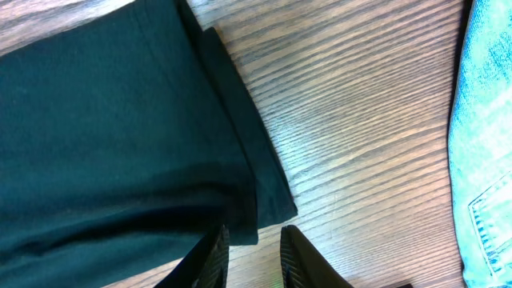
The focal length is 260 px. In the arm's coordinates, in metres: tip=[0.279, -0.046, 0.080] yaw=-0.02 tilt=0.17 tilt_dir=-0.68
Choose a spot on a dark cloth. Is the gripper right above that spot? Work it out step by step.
Dark cloth: at (139, 162)
Going straight down, the gripper lands at: (237, 130)
Gap right in the picture ≈ -0.065 m
Gap up in the picture ≈ -0.019 m
Picture right, in the arm's axes = (cos(yaw), sin(yaw)) = (cos(-0.02), sin(-0.02)) = (1.000, -0.020)
Picture up, in the arm's axes = (-sin(yaw), cos(yaw)) = (0.020, 1.000)
Move = gap right × picture right + gap up × picture up = -0.065 × (1.000, -0.020) + (-0.019) × (0.020, 1.000) = (-0.065, -0.018) m
New position = tip + move = (0.279, -0.046) + (-0.065, -0.018) = (0.214, -0.064) m
Length of the move = √((-0.065)² + (-0.018)²) = 0.067 m
Lined up (within 0.02 m)? 0.067 ≥ 0.02, so no
